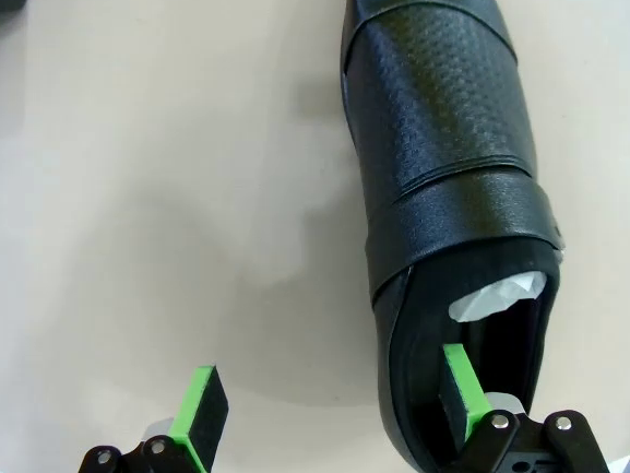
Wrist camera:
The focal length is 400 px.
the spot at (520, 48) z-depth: 18.1 cm
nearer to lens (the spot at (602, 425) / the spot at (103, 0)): the spot at (103, 0)
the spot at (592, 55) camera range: 17.9 cm
